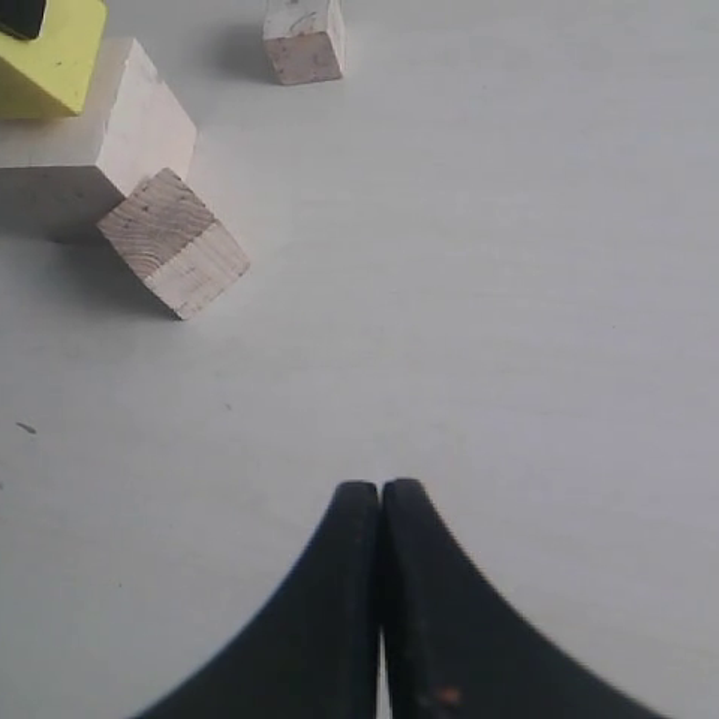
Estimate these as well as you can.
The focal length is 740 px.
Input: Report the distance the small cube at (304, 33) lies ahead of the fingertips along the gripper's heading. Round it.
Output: That'd be 0.35 m.
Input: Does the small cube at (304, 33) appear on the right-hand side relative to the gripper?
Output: no
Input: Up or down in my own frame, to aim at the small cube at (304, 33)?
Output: Up, in the camera frame.
